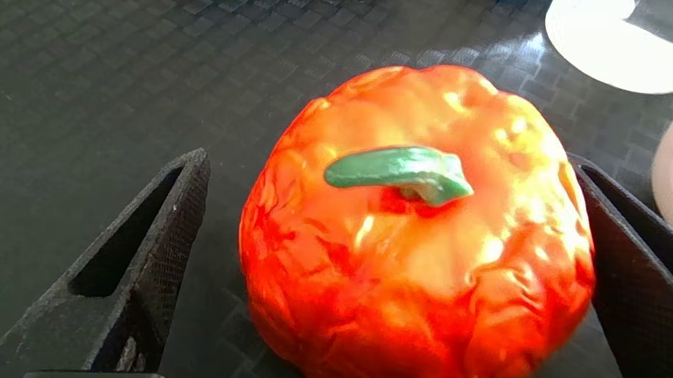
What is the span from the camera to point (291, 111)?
0.525 ft

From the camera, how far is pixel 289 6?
192 millimetres

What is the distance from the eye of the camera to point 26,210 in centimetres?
13.4

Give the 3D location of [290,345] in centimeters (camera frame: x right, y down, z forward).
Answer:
(-0.9, 3.0, 8.7)

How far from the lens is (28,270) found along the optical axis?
125 mm

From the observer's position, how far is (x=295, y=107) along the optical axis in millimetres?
161

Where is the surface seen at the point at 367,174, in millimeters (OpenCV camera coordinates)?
(5, -2, 67)

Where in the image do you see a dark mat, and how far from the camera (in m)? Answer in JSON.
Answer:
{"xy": [56, 84], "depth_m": 0.161}

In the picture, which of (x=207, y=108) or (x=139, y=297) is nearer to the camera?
(x=139, y=297)

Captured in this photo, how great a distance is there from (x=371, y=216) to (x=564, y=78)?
0.14 meters

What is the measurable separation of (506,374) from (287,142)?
0.191 ft

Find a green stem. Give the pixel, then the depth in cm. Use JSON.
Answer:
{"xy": [397, 168], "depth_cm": 6.6}

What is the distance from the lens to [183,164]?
4.18 inches

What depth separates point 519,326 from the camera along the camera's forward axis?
0.07 metres

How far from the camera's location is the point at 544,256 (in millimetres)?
77

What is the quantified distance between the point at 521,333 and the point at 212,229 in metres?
0.09

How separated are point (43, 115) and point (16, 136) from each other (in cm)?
1.1

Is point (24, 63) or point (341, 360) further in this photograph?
point (24, 63)

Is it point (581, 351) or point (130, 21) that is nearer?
point (581, 351)
